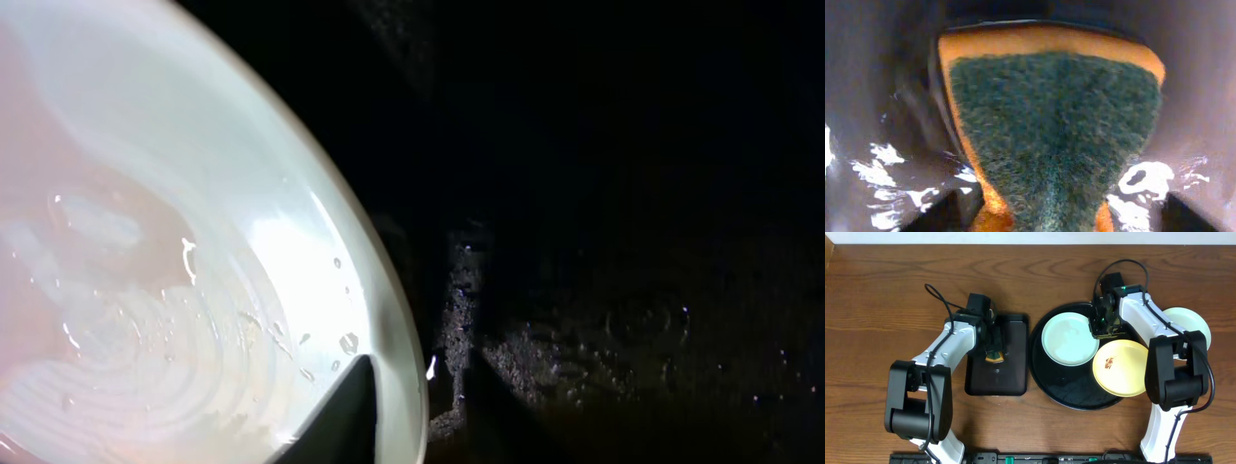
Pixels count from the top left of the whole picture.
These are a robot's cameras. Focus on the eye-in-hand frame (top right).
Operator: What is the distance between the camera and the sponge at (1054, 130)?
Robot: 8.1 cm from the camera.
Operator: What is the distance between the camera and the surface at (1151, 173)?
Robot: 11.8 cm from the camera.
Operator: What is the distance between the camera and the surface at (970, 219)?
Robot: 10.1 cm from the camera.
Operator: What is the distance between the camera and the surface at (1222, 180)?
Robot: 12.2 cm from the camera.
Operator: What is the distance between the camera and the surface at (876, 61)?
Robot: 9.6 cm from the camera.
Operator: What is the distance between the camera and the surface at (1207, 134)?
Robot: 11.4 cm from the camera.
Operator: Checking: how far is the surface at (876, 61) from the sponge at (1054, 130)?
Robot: Around 5.4 cm, point to point.
